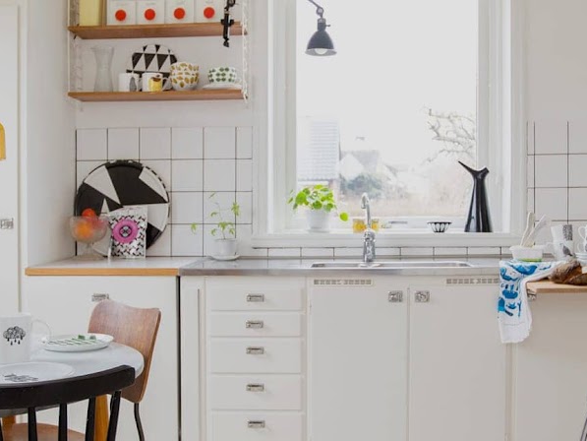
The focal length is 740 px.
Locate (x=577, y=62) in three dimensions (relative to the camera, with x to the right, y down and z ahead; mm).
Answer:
(1312, -729, 3360)

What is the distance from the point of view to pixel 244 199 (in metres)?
3.50

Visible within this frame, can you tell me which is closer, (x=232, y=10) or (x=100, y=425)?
(x=100, y=425)

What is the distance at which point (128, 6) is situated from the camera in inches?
137

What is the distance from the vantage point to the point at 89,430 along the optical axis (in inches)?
65.0

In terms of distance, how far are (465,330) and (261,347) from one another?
81 centimetres

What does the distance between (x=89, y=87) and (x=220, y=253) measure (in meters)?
1.04

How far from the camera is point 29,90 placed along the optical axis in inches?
123

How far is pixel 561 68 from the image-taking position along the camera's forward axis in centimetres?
337

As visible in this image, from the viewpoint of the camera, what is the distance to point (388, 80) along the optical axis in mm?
3638

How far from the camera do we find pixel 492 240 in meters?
3.38

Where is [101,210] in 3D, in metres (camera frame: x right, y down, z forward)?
(-0.90, -0.05, 3.53)

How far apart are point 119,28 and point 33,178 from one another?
0.79 metres

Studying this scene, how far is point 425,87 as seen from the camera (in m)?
3.62

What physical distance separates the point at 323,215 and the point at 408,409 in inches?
39.4

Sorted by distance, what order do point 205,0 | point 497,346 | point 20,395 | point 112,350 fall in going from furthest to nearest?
1. point 205,0
2. point 497,346
3. point 112,350
4. point 20,395

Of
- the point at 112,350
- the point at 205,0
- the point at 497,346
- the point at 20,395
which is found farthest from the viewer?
the point at 205,0

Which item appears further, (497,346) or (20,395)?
(497,346)

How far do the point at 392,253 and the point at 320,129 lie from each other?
0.72m

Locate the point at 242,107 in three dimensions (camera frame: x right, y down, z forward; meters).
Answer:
(-0.24, -0.53, 3.49)

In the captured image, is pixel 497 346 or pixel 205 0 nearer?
pixel 497 346

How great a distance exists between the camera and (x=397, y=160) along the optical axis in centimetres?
362

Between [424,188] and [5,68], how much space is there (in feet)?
6.37
